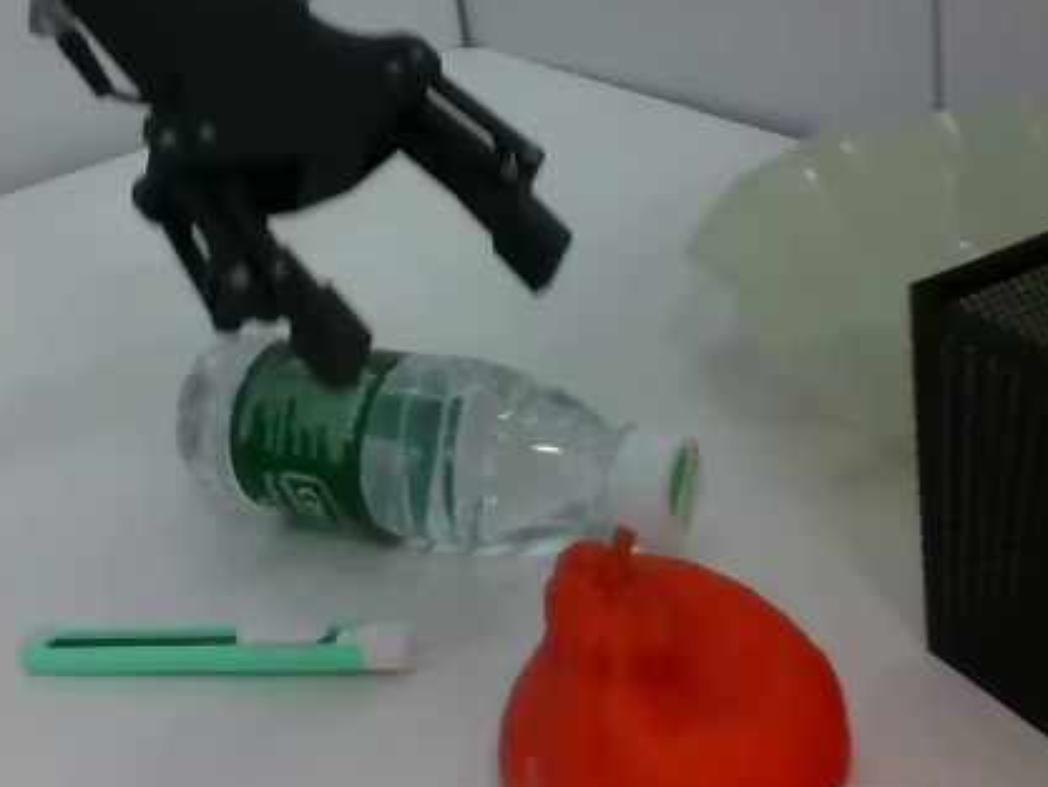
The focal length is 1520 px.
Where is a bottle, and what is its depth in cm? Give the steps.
Pixel: (446, 451)
Opposite edges: (428, 549), (448, 357)
Size in pixels = √((448 − 428)² + (549 − 357)²) = 193 px
True size ≈ 6.2 cm
Depth = focal length × true size / size in pixels = 1520 × 6.2 / 193 = 48.8 cm
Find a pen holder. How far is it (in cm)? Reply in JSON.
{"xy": [1039, 564], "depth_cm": 36.1}
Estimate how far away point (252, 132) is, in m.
0.39
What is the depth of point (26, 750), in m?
0.45
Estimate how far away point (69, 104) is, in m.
0.93
